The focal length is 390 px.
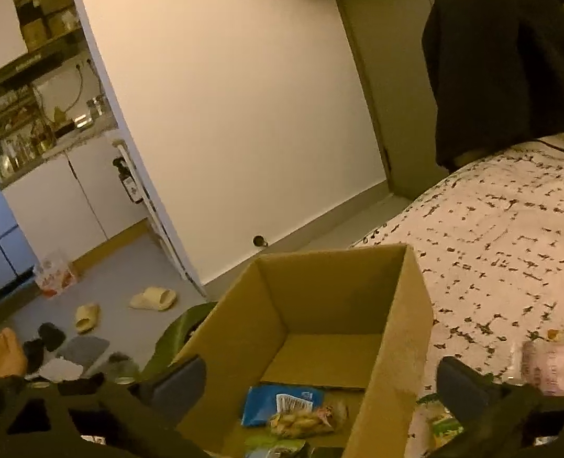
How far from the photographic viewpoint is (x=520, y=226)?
389mm

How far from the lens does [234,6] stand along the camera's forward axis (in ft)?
3.983

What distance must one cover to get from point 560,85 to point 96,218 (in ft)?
7.943

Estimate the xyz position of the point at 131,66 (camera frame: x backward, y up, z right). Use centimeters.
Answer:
(-112.5, 52.9, -49.1)

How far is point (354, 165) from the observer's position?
62.67 inches

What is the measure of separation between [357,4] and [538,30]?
106.4 centimetres

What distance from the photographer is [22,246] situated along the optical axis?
8.110ft

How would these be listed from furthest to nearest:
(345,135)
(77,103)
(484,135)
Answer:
1. (77,103)
2. (345,135)
3. (484,135)

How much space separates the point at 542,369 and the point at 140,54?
4.273 ft

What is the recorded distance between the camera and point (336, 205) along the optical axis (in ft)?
5.225

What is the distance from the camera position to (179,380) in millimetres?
108

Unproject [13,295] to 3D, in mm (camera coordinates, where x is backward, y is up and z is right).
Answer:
(-2412, -439, -2043)

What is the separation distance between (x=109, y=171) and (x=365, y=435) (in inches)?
94.72

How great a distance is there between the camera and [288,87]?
1382 millimetres

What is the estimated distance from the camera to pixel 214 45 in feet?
4.021

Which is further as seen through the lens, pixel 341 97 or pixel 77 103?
pixel 77 103

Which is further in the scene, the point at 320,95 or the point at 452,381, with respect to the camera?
the point at 320,95

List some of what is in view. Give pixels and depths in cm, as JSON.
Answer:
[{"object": "small green packet", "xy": [443, 425], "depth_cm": 22.2}, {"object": "cardboard box", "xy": [406, 318], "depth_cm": 24.5}, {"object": "blue packet", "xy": [280, 400], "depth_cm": 29.3}, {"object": "green-edged packet", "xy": [275, 449], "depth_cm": 25.2}]
